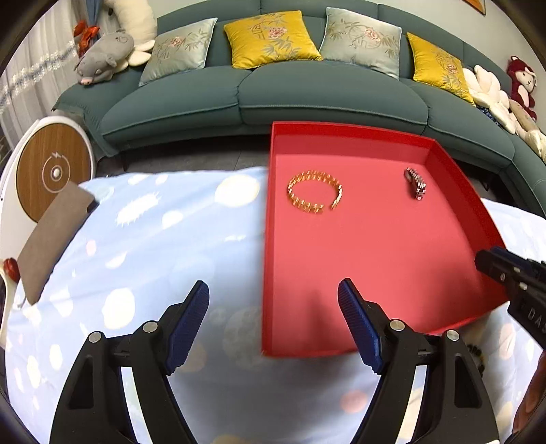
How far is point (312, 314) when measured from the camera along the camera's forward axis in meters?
0.150

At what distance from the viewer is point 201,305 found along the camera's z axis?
0.104 metres

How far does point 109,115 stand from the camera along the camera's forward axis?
0.647 m

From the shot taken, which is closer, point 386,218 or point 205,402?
point 205,402

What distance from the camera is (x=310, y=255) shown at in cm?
18.0

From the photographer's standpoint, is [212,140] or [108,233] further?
[212,140]

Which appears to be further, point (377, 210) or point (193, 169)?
point (193, 169)

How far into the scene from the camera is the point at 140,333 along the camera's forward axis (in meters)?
0.064

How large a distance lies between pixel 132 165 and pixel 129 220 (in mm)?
1094

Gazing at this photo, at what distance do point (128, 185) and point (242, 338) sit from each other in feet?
0.886

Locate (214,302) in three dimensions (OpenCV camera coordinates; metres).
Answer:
(-0.049, 0.059, 0.160)

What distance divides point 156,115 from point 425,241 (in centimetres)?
88.8

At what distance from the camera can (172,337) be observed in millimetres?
69

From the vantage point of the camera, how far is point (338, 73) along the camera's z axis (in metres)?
0.621

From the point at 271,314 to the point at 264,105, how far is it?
0.672m

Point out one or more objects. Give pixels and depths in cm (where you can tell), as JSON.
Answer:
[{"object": "table", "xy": [136, 246], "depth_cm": 19.1}, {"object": "watch", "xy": [415, 183], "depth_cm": 21.7}, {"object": "red tray", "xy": [341, 129], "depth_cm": 23.5}, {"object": "sofa", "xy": [273, 88], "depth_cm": 59.3}, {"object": "bangle", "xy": [314, 195]}]

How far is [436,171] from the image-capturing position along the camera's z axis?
0.232 m

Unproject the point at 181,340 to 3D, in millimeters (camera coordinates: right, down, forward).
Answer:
(-39, 47, 75)
